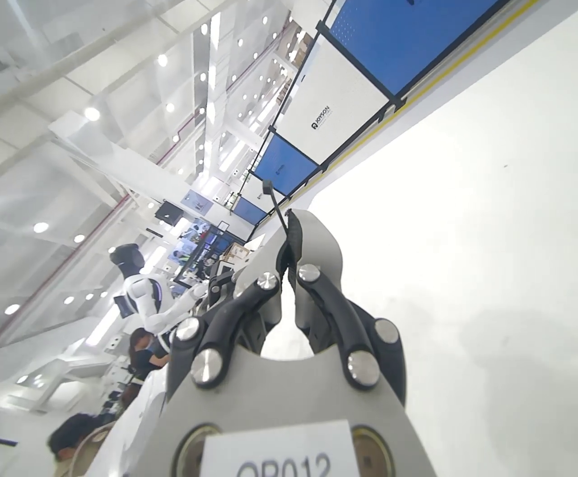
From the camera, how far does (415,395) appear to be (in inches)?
6.81

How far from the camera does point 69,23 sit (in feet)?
10.702

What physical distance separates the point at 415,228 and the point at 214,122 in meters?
7.282

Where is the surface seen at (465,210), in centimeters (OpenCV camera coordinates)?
(19.4, -1.8, 22.9)

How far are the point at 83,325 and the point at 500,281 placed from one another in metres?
8.869

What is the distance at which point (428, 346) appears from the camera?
0.185 meters

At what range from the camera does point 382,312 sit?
247 mm

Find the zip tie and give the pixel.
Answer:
(275, 203)

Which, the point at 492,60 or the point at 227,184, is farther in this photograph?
the point at 227,184

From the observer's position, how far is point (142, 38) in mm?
4251

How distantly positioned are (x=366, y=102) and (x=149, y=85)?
529.7 centimetres

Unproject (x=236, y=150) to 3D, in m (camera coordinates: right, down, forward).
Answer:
(-1.818, -2.485, 6.601)

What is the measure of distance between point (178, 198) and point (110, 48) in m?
3.182

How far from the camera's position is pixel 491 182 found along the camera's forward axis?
0.222 meters

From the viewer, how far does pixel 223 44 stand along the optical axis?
524.7 centimetres

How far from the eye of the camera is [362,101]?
7.091ft

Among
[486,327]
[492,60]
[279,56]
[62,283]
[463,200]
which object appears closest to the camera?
[486,327]

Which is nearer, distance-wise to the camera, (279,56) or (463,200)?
(463,200)
